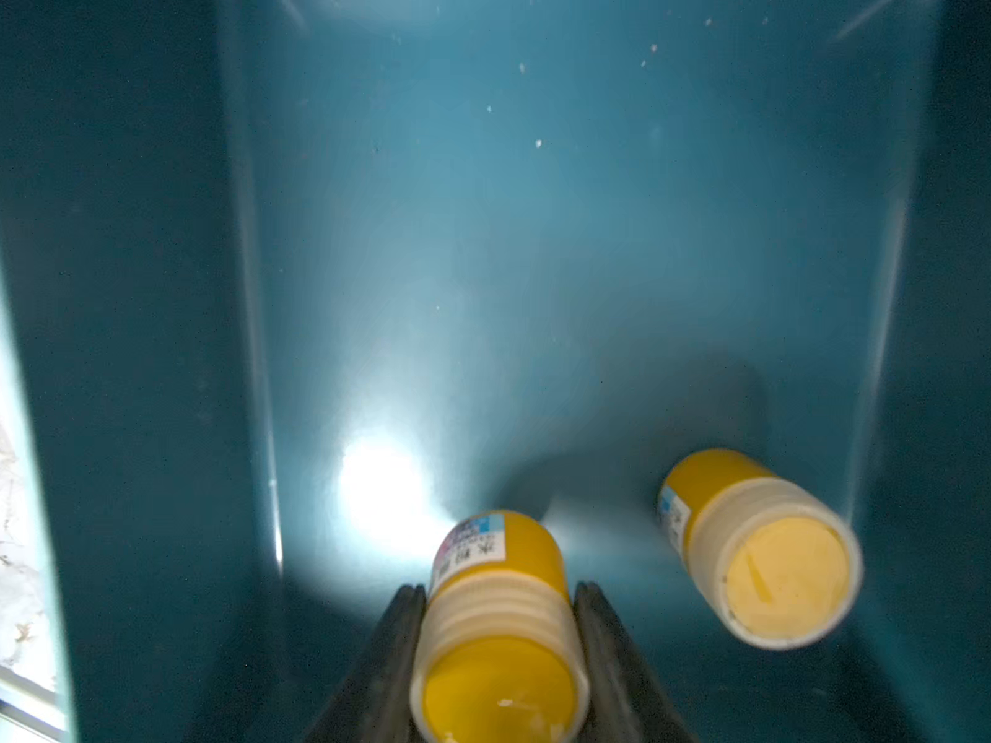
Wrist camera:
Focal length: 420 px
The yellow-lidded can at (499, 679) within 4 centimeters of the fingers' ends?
Yes.
